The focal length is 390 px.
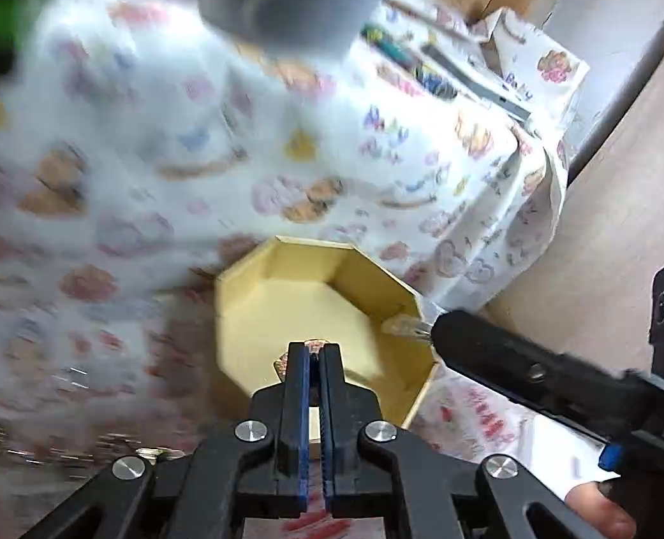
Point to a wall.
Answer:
(661, 159)

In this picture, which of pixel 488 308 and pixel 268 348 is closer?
pixel 268 348

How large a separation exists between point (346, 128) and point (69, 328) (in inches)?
6.96

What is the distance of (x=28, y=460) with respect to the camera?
4.93 inches

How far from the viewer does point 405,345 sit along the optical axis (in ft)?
0.797

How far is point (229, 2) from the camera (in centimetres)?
13.4

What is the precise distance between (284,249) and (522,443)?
246mm

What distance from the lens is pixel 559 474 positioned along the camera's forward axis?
0.845 ft

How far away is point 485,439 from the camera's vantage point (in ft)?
0.860

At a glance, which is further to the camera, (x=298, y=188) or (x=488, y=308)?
(x=488, y=308)

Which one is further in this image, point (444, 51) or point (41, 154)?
point (444, 51)

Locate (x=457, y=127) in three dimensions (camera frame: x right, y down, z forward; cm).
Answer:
(7.4, -8.1, 20.9)

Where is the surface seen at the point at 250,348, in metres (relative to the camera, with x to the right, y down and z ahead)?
(-0.046, 0.046, 0.221)

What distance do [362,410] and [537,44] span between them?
1.147 ft

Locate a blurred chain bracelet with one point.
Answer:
(55, 449)

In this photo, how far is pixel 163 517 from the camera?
0.201ft

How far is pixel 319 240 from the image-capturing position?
0.809 ft

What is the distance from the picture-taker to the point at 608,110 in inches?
11.00

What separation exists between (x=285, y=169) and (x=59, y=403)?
164 millimetres

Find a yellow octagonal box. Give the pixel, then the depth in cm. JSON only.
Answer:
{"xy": [329, 299], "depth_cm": 26.7}
